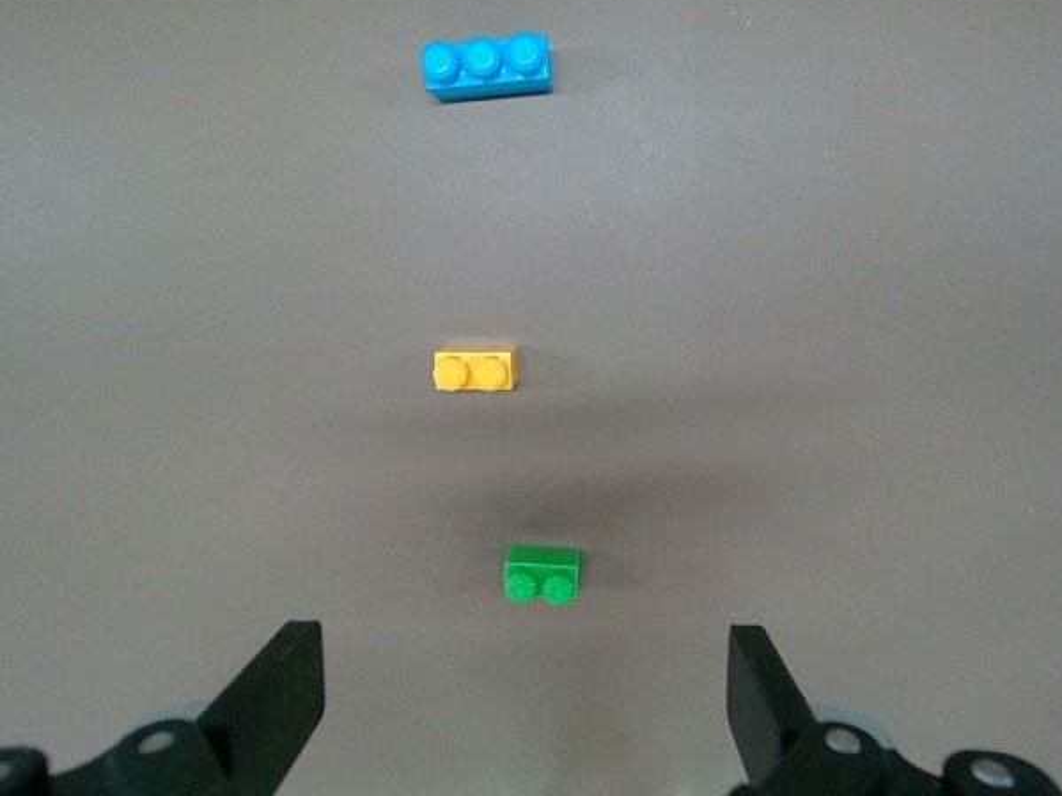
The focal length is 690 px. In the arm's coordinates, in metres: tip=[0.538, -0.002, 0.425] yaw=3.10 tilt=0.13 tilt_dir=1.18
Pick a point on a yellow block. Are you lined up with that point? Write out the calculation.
Yellow block: at (463, 369)
Where the gripper would land: (583, 344)
Gap right in the picture ≈ -0.095 m
Gap up in the picture ≈ -0.012 m
Picture right, in the arm's axes = (cos(yaw), sin(yaw)) = (cos(3.10), sin(3.10)) = (-0.999, 0.042)
Picture up, in the arm's axes = (-sin(yaw), cos(yaw)) = (-0.042, -0.999)
Move = gap right × picture right + gap up × picture up = -0.095 × (-0.999, 0.042) + (-0.012) × (-0.042, -0.999) = (0.095, 0.008) m
Goal = tip + move = (0.538, -0.002) + (0.095, 0.008) = (0.633, 0.006) m
Length of the move = √(0.095² + 0.008²) = 0.095 m
Lined up (within 0.02 m)? 0.095 ≥ 0.02, so no
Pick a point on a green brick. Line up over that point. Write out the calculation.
Green brick: at (538, 569)
Where the gripper would land: (583, 344)
Gap right in the picture ≈ -0.040 m
Gap up in the picture ≈ -0.186 m
Picture right, in the arm's axes = (cos(yaw), sin(yaw)) = (cos(3.10), sin(3.10)) = (-0.999, 0.042)
Picture up, in the arm's axes = (-sin(yaw), cos(yaw)) = (-0.042, -0.999)
Move = gap right × picture right + gap up × picture up = -0.040 × (-0.999, 0.042) + (-0.186) × (-0.042, -0.999) = (0.048, 0.184) m
Goal = tip + move = (0.538, -0.002) + (0.048, 0.184) = (0.586, 0.182) m
Length of the move = √(0.048² + 0.184²) = 0.190 m
Lined up before the move (within 0.02 m)? 0.190 ≥ 0.02, so no
